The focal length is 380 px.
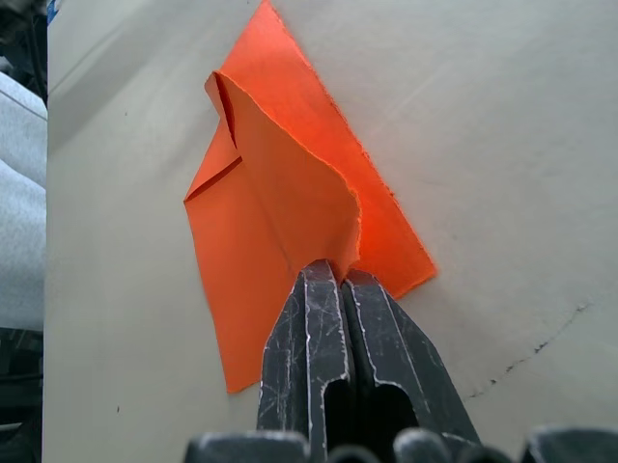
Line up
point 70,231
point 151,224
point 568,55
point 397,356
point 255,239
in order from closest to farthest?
point 397,356
point 568,55
point 255,239
point 151,224
point 70,231

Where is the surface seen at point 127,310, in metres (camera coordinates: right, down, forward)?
(-0.075, 0.034, 0.155)

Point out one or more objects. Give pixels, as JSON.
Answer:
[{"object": "paper", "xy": [281, 174]}]

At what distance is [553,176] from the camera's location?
0.282 feet

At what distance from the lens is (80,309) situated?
0.571ft

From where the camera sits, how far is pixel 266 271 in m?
0.120

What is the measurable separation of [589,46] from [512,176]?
0.120ft

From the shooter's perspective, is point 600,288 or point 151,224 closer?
point 600,288

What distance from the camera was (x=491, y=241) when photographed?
89 mm

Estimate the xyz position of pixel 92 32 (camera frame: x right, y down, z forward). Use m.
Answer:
(-0.176, -0.160, 0.302)

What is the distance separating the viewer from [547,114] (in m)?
0.091

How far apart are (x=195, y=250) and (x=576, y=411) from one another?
0.123 metres

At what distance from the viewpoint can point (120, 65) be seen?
24.5 cm

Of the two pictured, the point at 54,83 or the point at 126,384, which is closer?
the point at 126,384

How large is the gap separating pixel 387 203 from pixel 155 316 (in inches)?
3.90

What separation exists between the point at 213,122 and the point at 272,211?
6.6 cm

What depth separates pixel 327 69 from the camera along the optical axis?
0.136 metres

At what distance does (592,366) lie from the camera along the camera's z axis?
7.2cm
